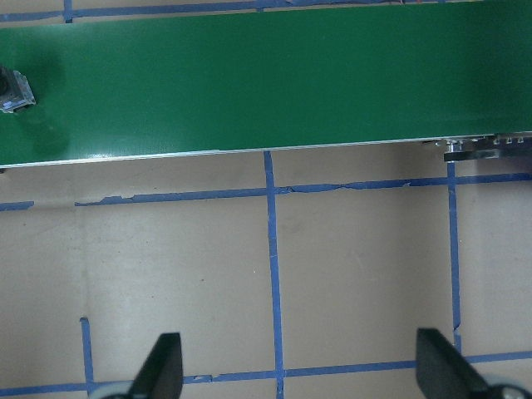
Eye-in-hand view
Q: Looking down the gripper's axis, how far ahead of the tips is the green conveyor belt? Give it in mm. Reply in plain English.
A: The gripper's remaining advance to be level with the green conveyor belt is 281mm.
Q: What move in the plane normal to the approach direction makes the tool tip face the green conveyor belt head-on? Give it in mm. Reply in plain English.
A: Pointing the fingers straight at the green conveyor belt calls for a shift of 151mm left and 150mm up.
